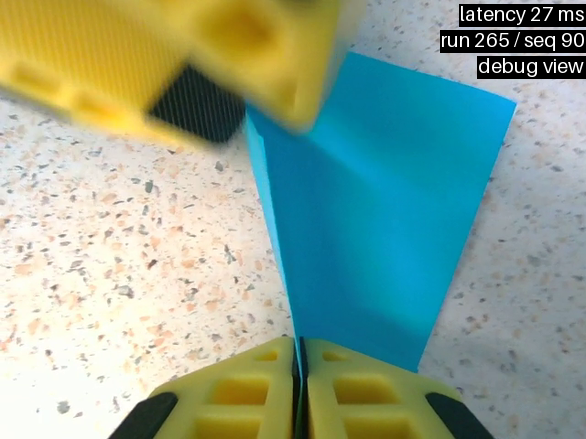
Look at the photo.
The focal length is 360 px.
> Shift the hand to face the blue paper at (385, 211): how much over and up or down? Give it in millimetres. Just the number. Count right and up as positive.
[30, 21]
